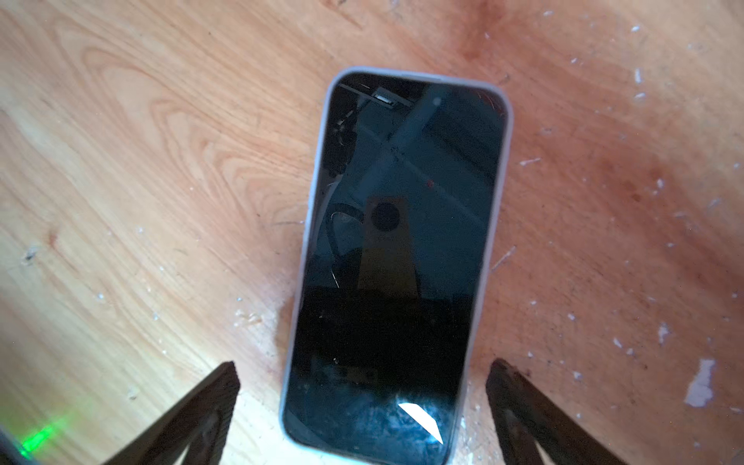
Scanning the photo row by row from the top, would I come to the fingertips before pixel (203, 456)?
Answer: yes
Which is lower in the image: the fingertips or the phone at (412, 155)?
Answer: the fingertips
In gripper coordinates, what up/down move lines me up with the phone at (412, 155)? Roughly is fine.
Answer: 6 centimetres up
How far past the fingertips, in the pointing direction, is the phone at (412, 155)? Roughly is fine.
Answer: 4 centimetres
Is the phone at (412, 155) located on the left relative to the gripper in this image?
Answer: no
